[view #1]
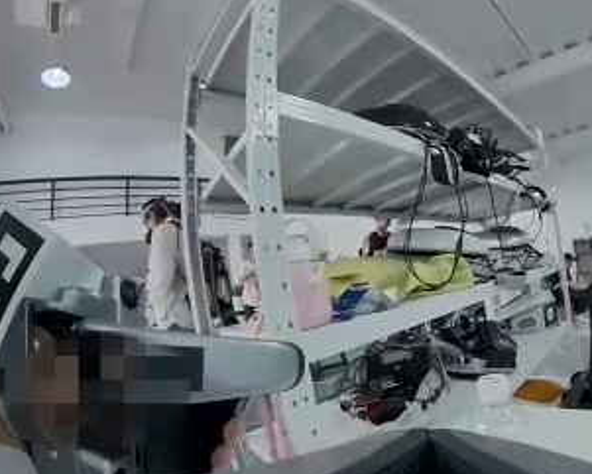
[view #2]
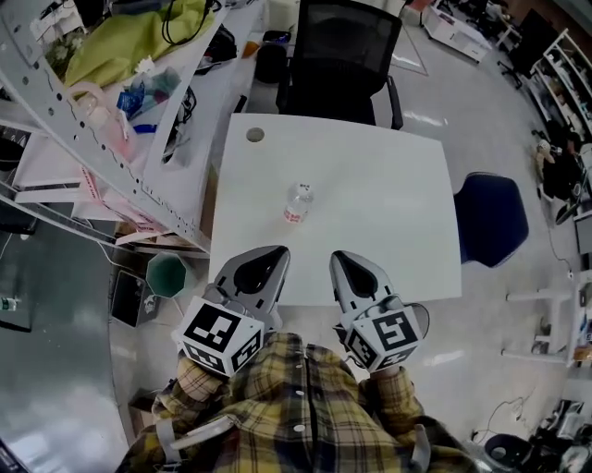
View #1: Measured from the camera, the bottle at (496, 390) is 0.19 m away.
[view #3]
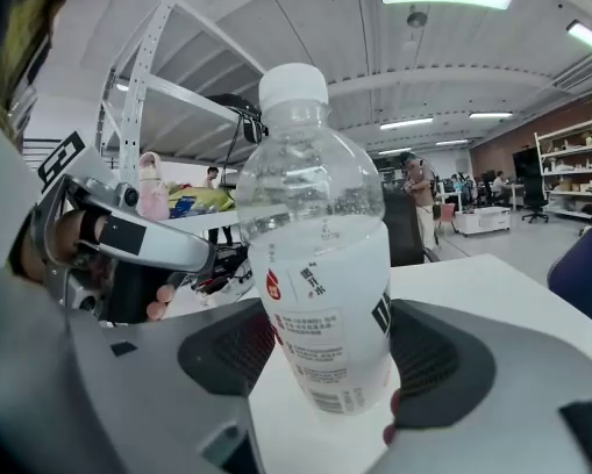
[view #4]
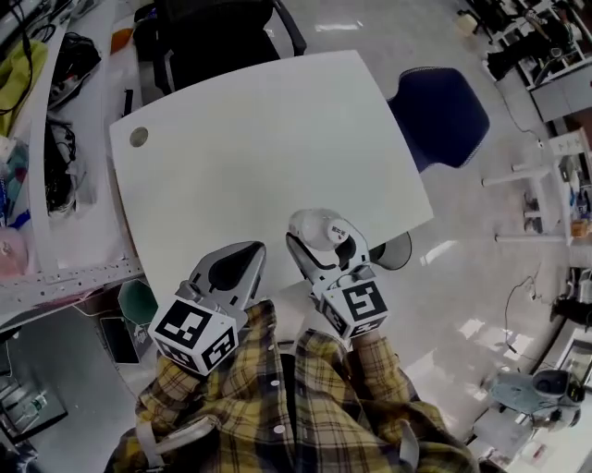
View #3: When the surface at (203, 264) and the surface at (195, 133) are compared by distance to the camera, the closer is the surface at (203, 264).
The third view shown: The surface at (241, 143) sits 0.96 m from the camera.
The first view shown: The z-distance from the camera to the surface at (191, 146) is 1.05 m.
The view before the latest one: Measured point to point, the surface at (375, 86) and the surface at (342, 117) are 1.45 m apart.
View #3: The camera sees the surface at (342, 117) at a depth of 3.31 m.
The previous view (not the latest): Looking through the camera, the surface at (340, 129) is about 4.06 m away.
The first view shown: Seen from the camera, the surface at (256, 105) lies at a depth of 0.53 m.
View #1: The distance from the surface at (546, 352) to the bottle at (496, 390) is 1.32 m.
